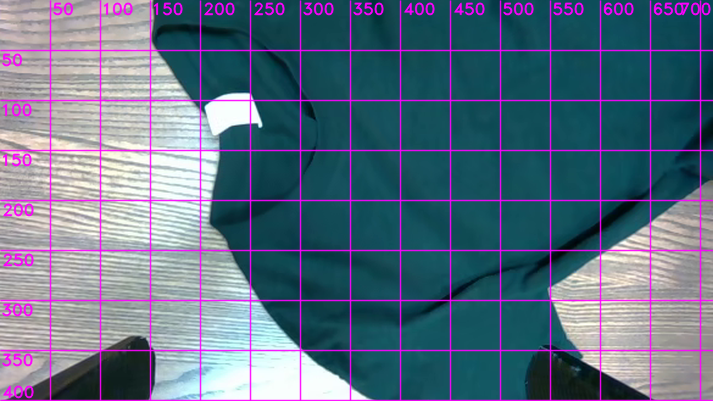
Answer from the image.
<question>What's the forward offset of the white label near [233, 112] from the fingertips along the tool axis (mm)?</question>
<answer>227 millimeters.</answer>
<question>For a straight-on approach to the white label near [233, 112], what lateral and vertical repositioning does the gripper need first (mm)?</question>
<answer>Left by 81 millimeters, then up by 15 millimeters.</answer>
